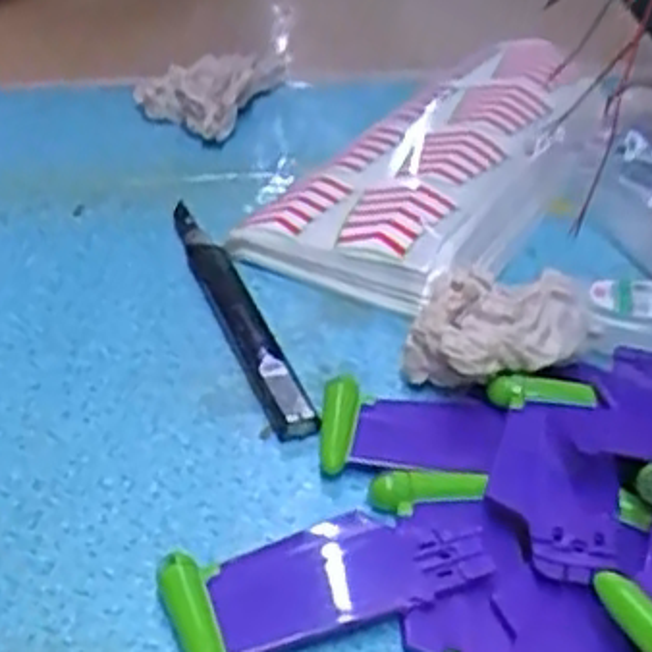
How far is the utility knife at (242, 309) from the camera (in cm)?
42.7
